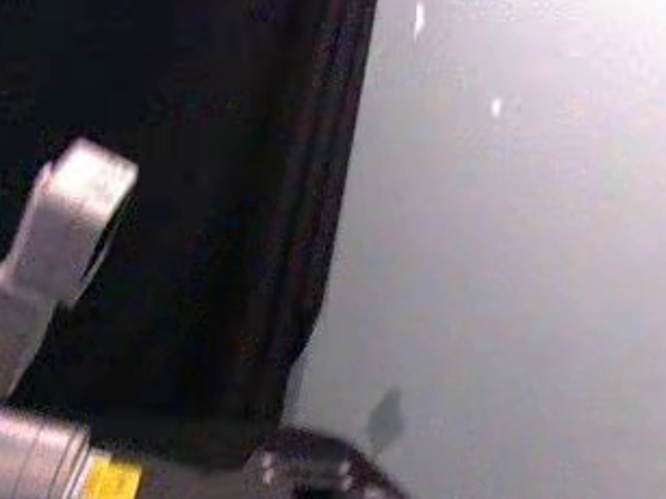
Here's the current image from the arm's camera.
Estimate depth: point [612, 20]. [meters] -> It's 0.652 metres away.
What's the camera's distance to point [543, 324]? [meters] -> Close to 0.667 metres.
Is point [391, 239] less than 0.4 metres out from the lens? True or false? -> False
